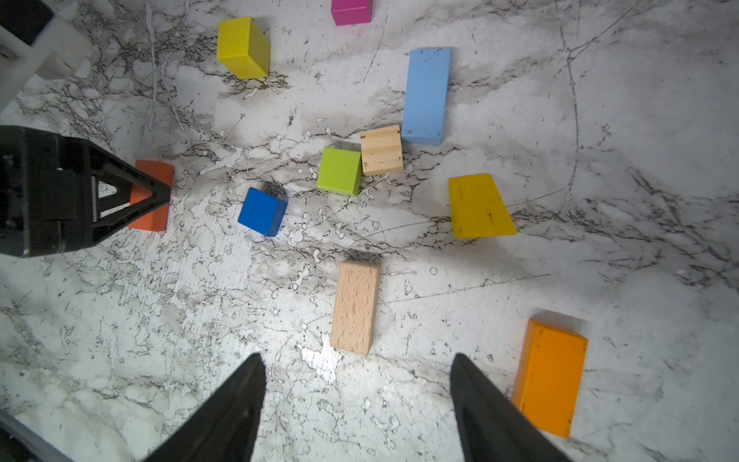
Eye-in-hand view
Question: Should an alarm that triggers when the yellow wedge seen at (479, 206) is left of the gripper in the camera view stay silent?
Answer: yes

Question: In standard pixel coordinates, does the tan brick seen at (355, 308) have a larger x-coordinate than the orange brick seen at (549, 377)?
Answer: no

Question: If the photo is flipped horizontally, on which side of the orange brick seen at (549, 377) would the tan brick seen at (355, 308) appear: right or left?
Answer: right

